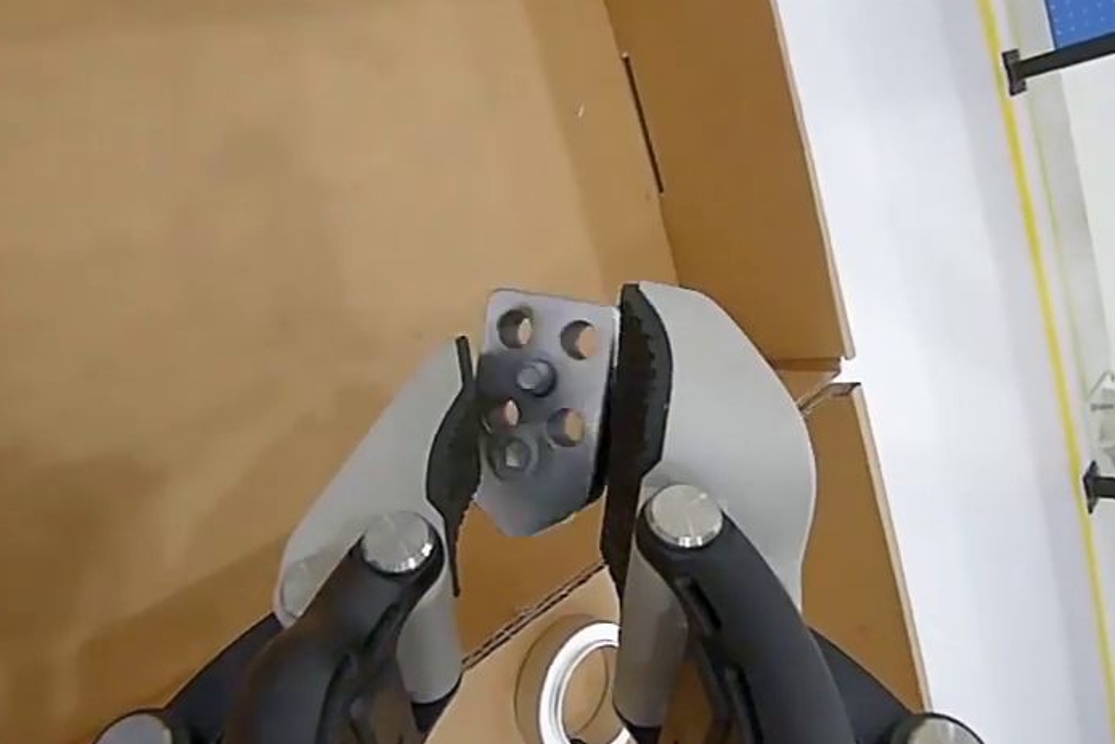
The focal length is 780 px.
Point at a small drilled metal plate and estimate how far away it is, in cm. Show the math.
Pixel: (542, 372)
Opposite edges: (522, 535), (554, 297)
Span in pixels = √((554 − 522)² + (535 − 297)²) = 240 px
Actual span ≈ 3.8 cm
Depth = focal length × actual span / span in pixels = 780 × 3.8 / 240 = 12.3 cm
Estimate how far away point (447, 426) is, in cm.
10.6
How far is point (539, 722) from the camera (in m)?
0.252
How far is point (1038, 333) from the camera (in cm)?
237.8
